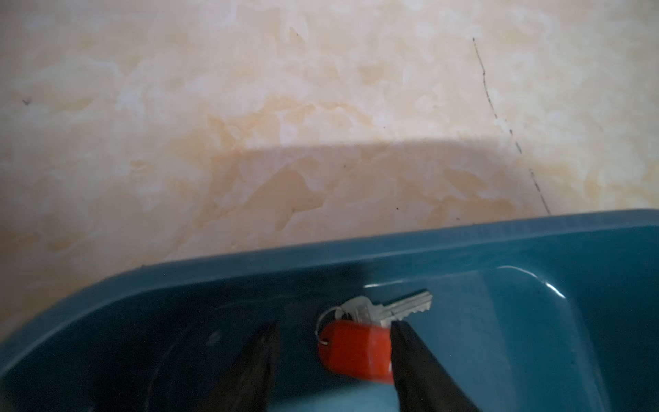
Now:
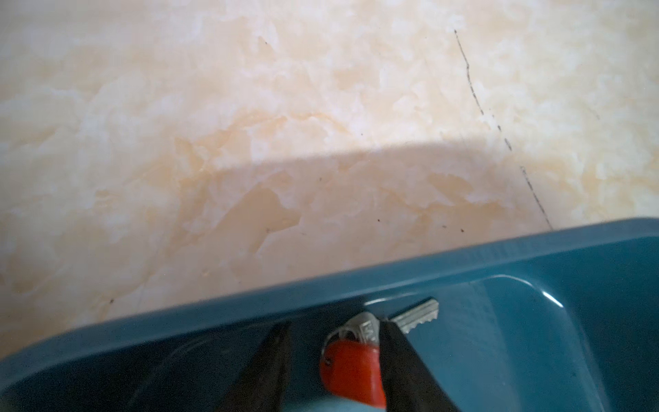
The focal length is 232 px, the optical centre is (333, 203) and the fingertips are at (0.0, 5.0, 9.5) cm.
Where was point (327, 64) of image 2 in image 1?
[354, 59]
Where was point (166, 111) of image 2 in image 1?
[200, 90]
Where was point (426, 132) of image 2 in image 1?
[443, 130]
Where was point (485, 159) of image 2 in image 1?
[497, 159]
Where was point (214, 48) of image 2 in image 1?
[247, 35]
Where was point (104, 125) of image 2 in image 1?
[140, 98]
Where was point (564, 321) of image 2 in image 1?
[566, 312]
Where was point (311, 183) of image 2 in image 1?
[336, 169]
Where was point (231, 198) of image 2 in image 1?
[259, 178]
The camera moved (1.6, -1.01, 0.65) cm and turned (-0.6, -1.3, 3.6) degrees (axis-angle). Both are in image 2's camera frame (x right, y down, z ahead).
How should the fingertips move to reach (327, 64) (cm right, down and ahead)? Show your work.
In image 1: (354, 59)
Lens distortion: small
Corrected for the turn = (354, 59) rotated by (0.6, 1.3, -3.6) degrees = (350, 54)
Disparity in x = 350 − 327 = 23 px
Pixels from centre = 350 − 333 = 17 px
Depth = (focal length × move right − pixels from centre × move ahead) / disparity = (232 × 1.6 − 17 × 0.65) / 23 = (371.2 − 11.05) / 23 = 360.15 / 23 = 15.7 cm
Right of the camera ≈ -0.4 cm
Down from the camera ≈ -8.8 cm
From the fingertips = (right, down, depth) − fingertips = (-0.4, -8.8, 15.7) − (0.0, 5.0, 9.5) = (-0.4, -13.8, 6.2) cm
Between the fingers? no
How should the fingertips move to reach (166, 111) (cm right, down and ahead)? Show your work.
In image 1: (200, 90)
Lens distortion: small
Corrected for the turn = (200, 90) rotated by (0.6, 1.3, -3.6) degrees = (199, 97)
Disparity in x = 199 − 166 = 33 px
Pixels from centre = 199 − 333 = -134 px
Depth = (focal length × move right − pixels from centre × move ahead) / disparity = (232 × 1.6 − (-134) × 0.65) / 33 = (371.2 − (-87.1)) / 33 = 458.3 / 33 = 13.9 cm
Right of the camera ≈ -10.0 cm
Down from the camera ≈ -5.2 cm
From the fingertips = (right, down, depth) − fingertips = (-10.0, -5.2, 13.9) − (0.0, 5.0, 9.5) = (-10.0, -10.2, 4.4) cm
Between the fingers? no
